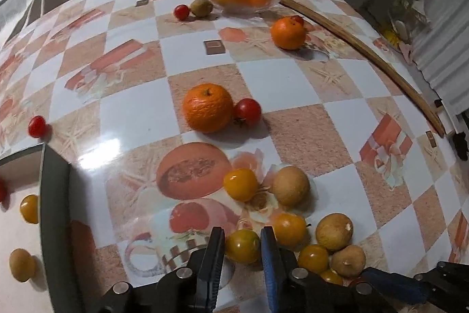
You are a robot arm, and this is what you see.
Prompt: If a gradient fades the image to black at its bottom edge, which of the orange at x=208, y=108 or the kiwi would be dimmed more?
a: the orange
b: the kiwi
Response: a

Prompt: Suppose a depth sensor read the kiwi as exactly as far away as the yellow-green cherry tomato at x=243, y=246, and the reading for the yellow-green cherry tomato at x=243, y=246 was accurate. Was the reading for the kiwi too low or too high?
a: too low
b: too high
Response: a

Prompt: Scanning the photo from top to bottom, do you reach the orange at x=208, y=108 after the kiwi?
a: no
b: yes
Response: b

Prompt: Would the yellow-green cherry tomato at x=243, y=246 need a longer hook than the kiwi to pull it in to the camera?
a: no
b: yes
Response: a

